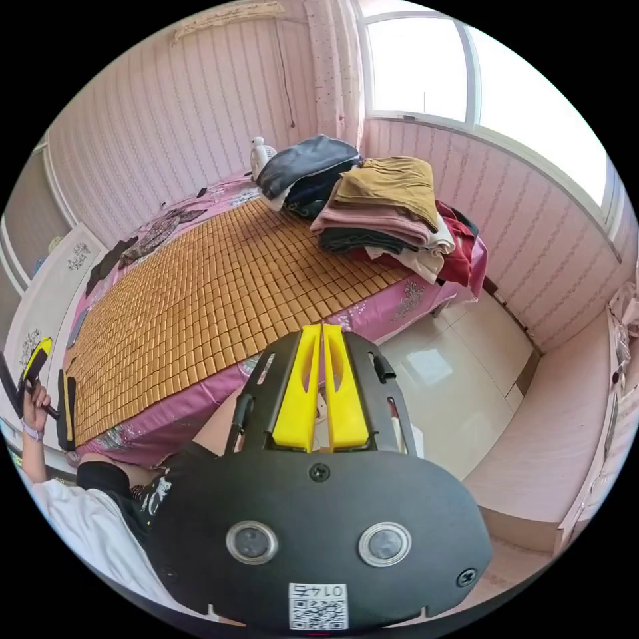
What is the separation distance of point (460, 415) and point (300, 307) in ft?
3.10

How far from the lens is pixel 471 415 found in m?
0.70

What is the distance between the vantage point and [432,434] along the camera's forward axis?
69.6cm

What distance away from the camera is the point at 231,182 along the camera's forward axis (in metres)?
1.13

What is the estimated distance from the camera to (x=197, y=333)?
0.39m

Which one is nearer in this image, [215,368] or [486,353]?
[215,368]

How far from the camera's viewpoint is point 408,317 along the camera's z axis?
51.7 cm

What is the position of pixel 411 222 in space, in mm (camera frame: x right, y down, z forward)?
(184, -209, 318)

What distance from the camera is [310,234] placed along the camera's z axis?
1.772ft

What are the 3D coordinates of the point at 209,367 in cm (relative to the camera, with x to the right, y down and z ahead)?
(-22.8, 8.5, 34.1)

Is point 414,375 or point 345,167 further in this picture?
point 414,375

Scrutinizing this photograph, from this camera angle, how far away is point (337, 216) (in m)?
0.35

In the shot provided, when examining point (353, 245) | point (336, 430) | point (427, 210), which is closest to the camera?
point (336, 430)

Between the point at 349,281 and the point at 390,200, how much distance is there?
20.2cm

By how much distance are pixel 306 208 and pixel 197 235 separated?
52.2 centimetres

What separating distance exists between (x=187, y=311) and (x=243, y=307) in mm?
183

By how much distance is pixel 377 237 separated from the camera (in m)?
0.38

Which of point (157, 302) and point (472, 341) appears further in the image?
point (472, 341)

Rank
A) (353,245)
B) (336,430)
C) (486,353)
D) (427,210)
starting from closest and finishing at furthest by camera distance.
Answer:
(336,430) → (427,210) → (353,245) → (486,353)

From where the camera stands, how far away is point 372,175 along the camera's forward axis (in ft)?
1.11

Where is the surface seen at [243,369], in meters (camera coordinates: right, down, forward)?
(-0.154, 0.085, 0.351)

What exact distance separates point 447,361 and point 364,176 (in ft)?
3.12

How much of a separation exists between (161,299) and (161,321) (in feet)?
0.37
